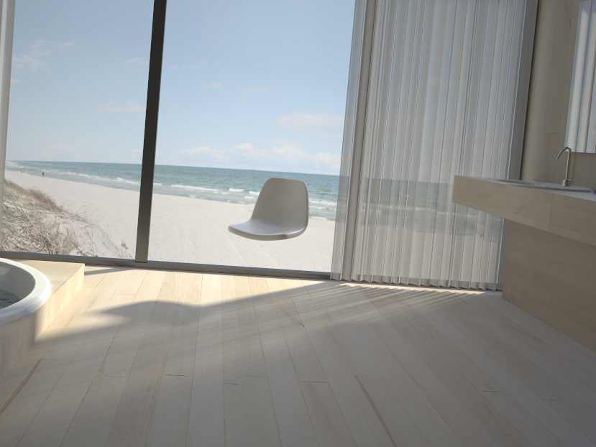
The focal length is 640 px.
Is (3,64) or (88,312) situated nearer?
(88,312)

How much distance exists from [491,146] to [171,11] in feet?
36.3

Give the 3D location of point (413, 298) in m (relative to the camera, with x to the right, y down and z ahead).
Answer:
(0.71, 0.46, 4.01)

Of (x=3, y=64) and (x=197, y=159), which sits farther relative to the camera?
(x=197, y=159)

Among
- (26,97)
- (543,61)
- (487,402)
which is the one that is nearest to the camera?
(487,402)

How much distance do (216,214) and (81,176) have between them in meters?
3.06

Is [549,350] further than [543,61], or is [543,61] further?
[543,61]

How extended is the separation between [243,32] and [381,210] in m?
10.7

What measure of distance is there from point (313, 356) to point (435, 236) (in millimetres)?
1778

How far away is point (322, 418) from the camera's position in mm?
2198

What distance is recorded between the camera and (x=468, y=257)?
169 inches

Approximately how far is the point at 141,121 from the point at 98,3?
8.79 ft

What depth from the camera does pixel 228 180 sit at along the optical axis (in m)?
14.4

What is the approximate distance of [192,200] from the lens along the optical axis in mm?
14315

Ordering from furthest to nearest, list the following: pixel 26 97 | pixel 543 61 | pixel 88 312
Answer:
1. pixel 26 97
2. pixel 543 61
3. pixel 88 312

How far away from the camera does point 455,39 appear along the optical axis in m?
4.10

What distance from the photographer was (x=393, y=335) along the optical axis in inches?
127

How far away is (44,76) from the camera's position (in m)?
12.9

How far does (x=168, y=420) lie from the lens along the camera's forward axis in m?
2.06

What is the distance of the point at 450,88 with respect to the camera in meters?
4.15

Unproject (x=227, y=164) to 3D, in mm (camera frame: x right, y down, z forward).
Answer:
(-1596, -1326, 14303)

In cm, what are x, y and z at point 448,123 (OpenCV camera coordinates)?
(99, -66, 416)

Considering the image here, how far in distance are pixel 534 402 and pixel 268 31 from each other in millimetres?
12551
